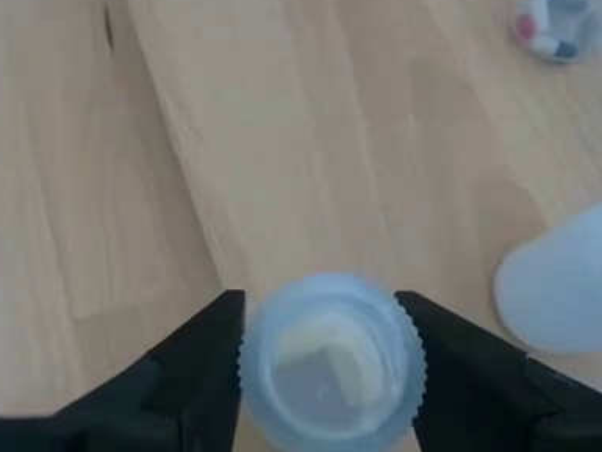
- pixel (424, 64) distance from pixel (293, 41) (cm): 4.7
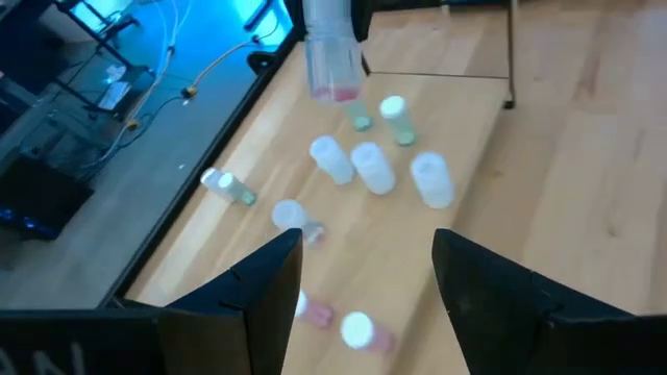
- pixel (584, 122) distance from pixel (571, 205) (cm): 10.8
